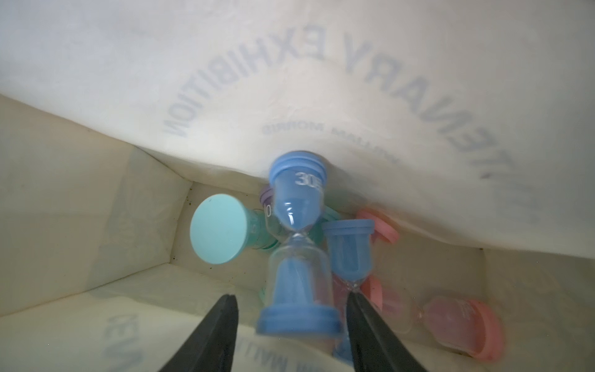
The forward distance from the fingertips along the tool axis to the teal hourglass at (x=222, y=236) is 4.4 centimeters.
